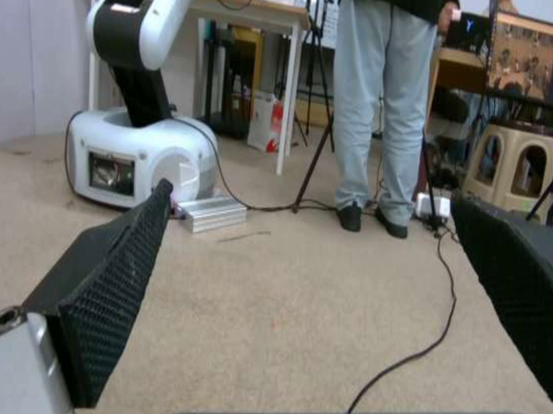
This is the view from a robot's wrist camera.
1. depth check: the spot at pixel column 306, row 115 beyond the spot at pixel column 185, row 62? True or false?
True
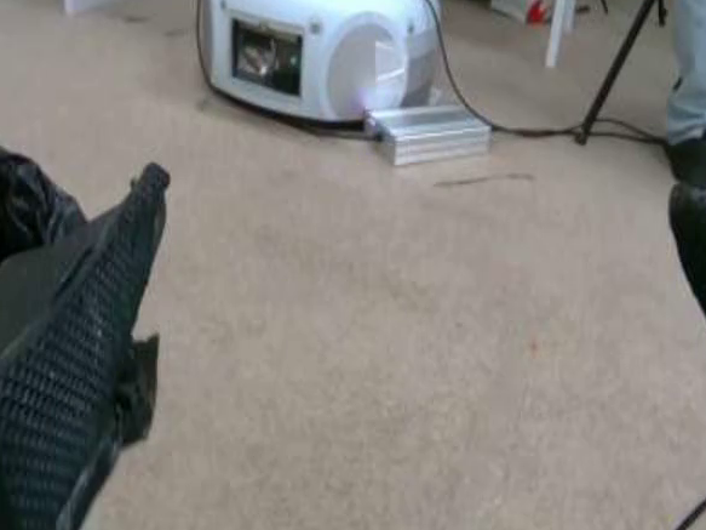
2. depth check: the spot at pixel column 132, row 503 beyond the spot at pixel column 263, row 157? True or false?
False
